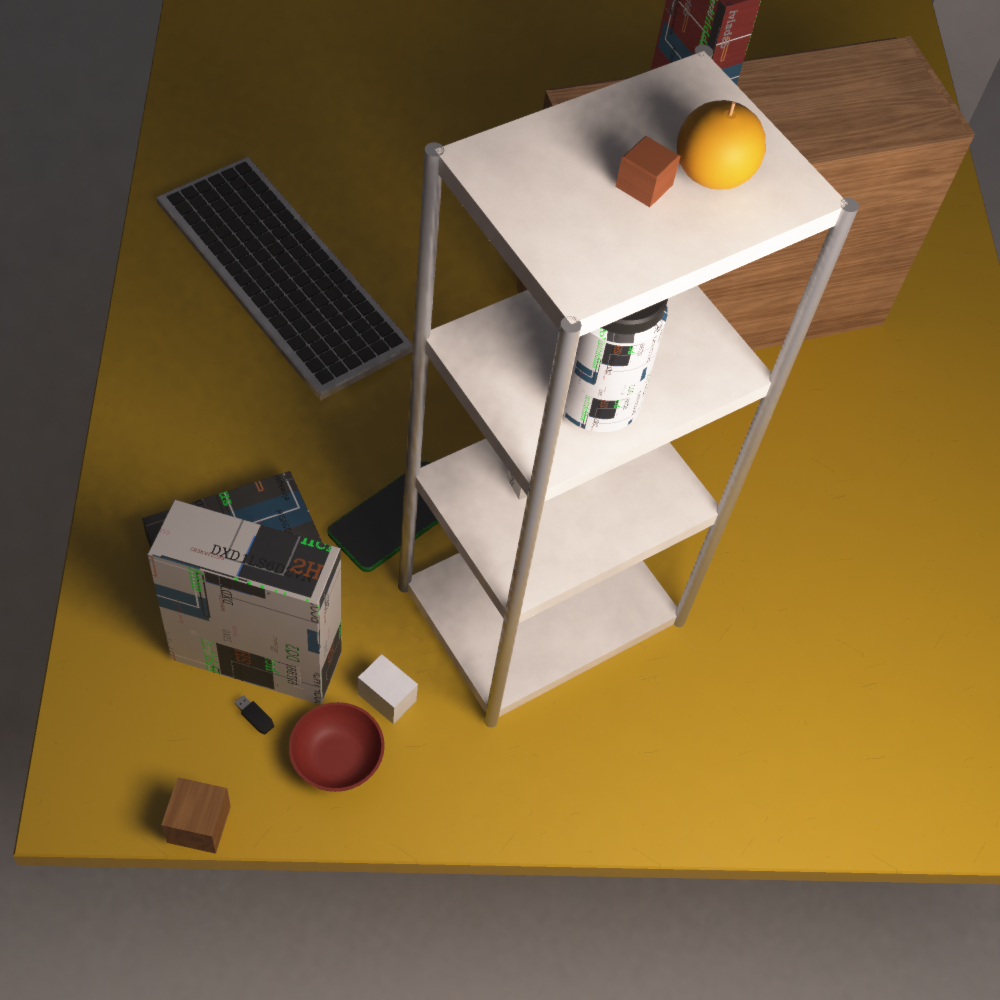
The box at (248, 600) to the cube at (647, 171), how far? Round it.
It comes to 2 feet.
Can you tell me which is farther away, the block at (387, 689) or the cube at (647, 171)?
That's the block.
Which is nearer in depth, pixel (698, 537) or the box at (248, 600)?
Looks like the box at (248, 600).
